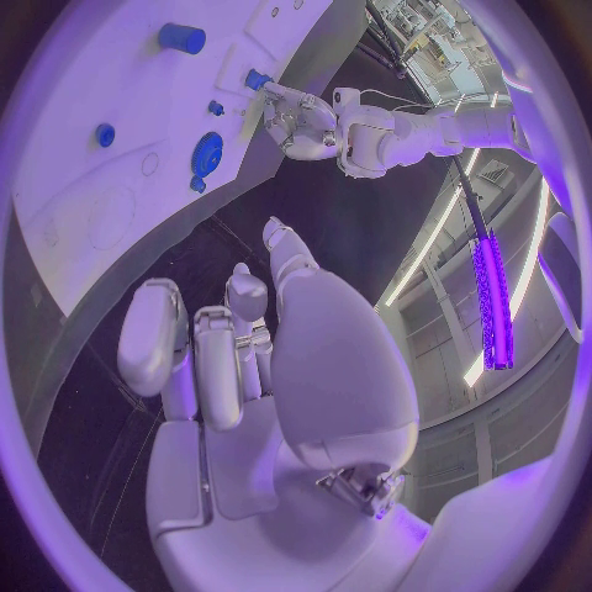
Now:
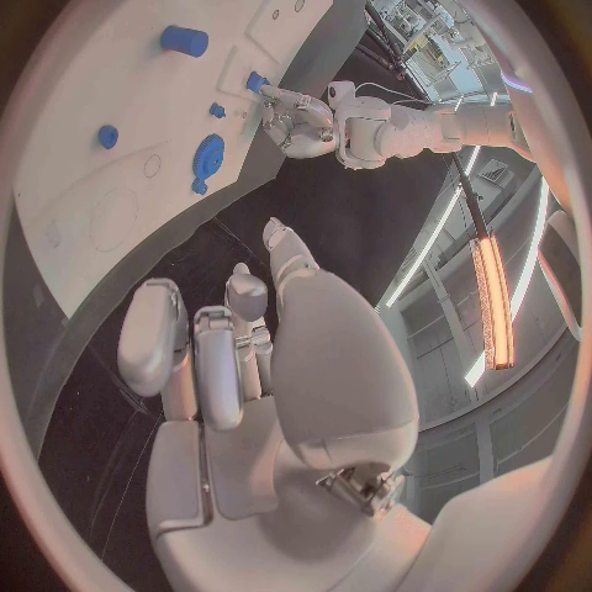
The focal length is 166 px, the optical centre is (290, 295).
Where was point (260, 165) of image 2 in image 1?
[260, 163]
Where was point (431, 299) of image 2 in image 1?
[430, 298]
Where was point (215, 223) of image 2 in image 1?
[214, 222]
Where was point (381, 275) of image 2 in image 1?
[381, 274]
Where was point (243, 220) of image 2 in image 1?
[242, 218]
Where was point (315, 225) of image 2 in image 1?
[314, 223]
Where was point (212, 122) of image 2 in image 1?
[211, 120]
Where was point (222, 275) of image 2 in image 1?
[221, 274]
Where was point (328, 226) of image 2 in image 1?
[328, 224]
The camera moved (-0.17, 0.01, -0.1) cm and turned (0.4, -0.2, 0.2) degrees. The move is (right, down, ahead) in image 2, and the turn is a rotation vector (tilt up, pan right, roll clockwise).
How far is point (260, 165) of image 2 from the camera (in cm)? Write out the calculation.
Match in image 1: (260, 163)
Lens distortion: too large to triangulate
Estimated depth ≈ 44.9 cm
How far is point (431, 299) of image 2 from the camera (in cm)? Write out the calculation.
Match in image 1: (430, 298)
Lens distortion: too large to triangulate
Estimated depth ≈ 213.6 cm
